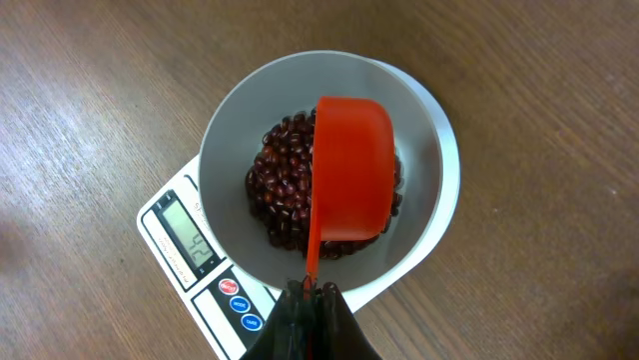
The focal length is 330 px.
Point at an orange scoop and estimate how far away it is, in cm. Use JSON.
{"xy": [353, 145], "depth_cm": 11.4}
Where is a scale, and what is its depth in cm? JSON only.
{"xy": [227, 299], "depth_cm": 22.5}
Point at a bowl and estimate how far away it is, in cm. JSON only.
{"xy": [281, 90], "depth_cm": 18.2}
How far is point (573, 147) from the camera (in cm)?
21.6
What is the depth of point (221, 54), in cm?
27.0
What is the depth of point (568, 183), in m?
0.214
